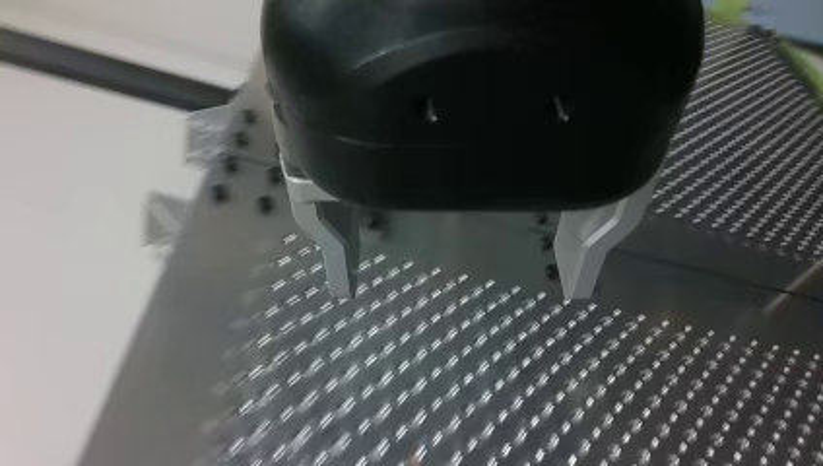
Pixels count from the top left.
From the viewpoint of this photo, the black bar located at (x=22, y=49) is 468 mm away.
